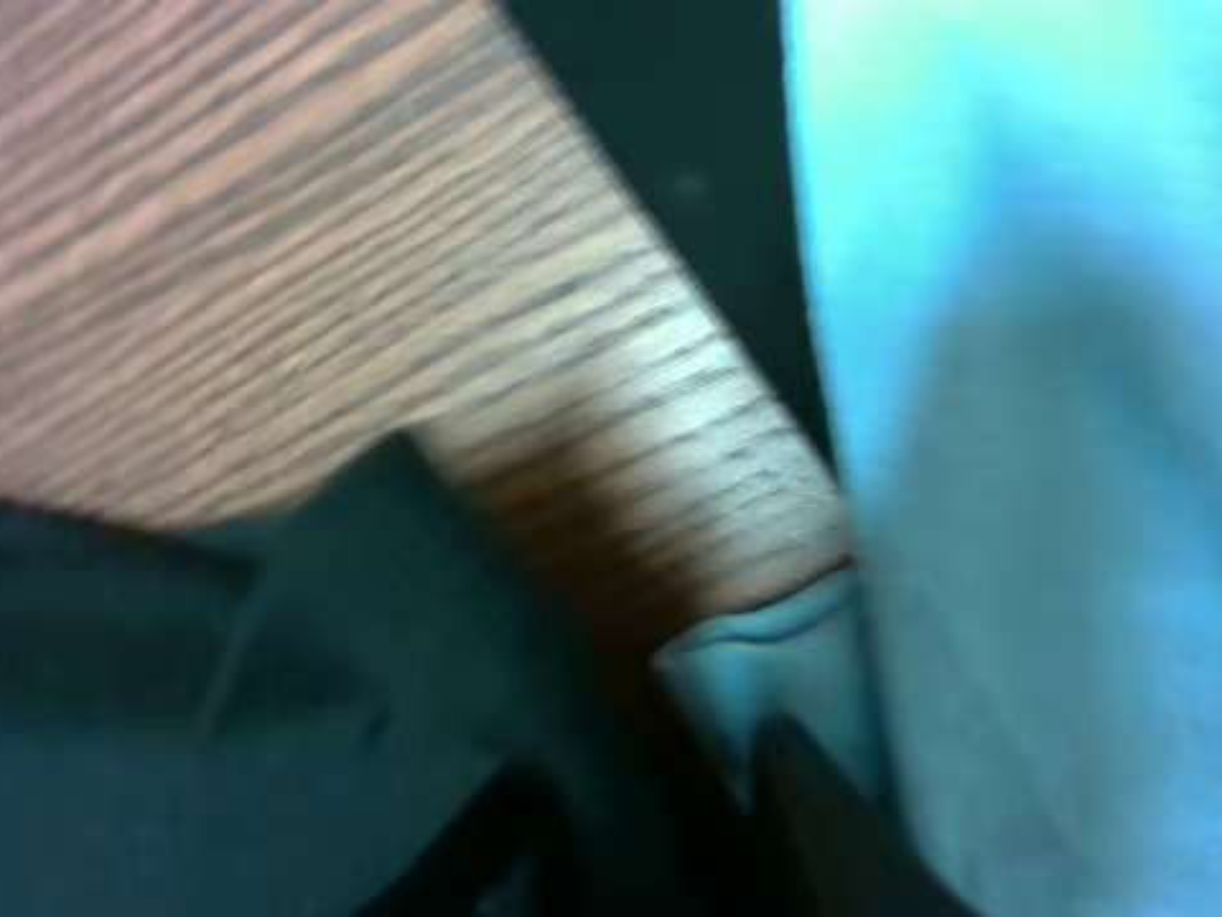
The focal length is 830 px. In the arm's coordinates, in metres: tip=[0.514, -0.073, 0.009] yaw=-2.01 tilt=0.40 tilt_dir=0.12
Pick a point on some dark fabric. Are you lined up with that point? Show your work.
Dark fabric: pixel (192, 727)
Going straight down, the gripper lands at: (678, 731)
Error right in the image ≈ -0.070 m
Error up in the image ≈ -0.006 m
Image right, in the arm's axes = (cos(yaw), sin(yaw)) = (cos(-2.01), sin(-2.01)) = (-0.425, -0.905)
Image up, in the arm's axes = (-sin(yaw), cos(yaw)) = (0.905, -0.425)
Move = error right × image right + error up × image up = -0.070 × (-0.425, -0.905) + (-0.006) × (0.905, -0.425) = (0.024, 0.066) m
New position = tip + move = (0.514, -0.073) + (0.024, 0.066) = (0.538, -0.007) m
Length of the move = √(0.024² + 0.066²) = 0.070 m
Lined up (within 0.02 m)? 0.070 ≥ 0.02, so no
